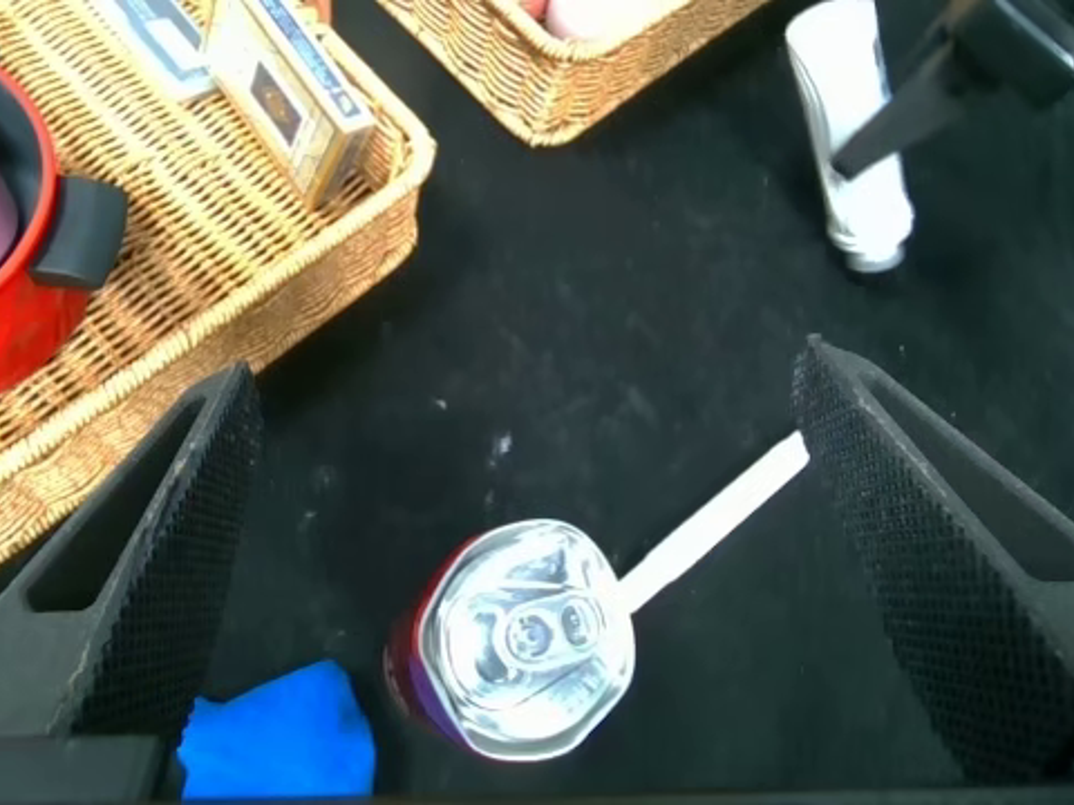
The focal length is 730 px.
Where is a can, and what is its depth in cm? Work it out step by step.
Location: (513, 640)
Opposite edges: (448, 735), (598, 549)
Size in the image = sqrt((598 - 448)^2 + (735 - 549)^2) = 239 px
Actual size: about 5.7 cm
Depth = focal length * actual size / size in the image = 730 * 5.7 / 239 = 17.4 cm
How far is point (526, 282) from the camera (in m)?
0.380
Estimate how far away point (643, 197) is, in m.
0.413
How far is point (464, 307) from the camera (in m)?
0.369
